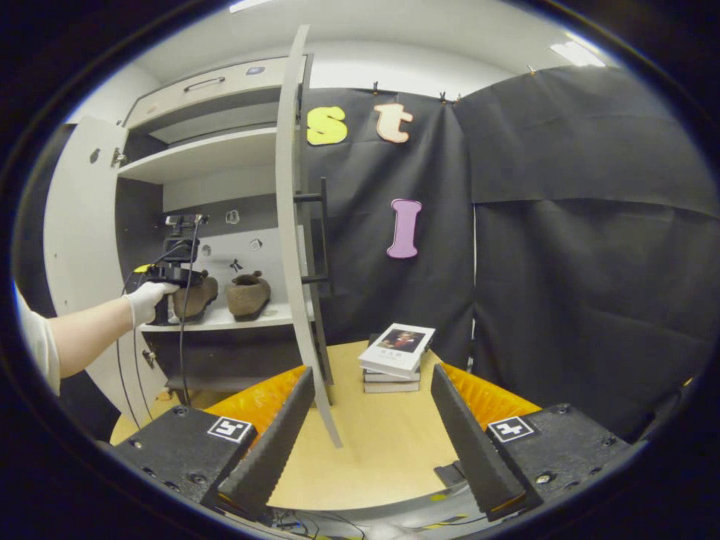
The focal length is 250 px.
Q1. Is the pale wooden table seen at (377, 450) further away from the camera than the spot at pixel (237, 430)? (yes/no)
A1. yes

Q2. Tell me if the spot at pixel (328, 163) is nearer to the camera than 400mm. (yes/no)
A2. no

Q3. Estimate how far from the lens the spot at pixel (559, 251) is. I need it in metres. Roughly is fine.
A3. approximately 0.63m

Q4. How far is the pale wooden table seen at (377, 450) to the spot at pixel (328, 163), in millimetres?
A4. approximately 1153mm

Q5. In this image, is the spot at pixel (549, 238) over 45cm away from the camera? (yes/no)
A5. yes

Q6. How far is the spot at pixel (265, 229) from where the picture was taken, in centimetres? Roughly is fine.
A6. approximately 71cm

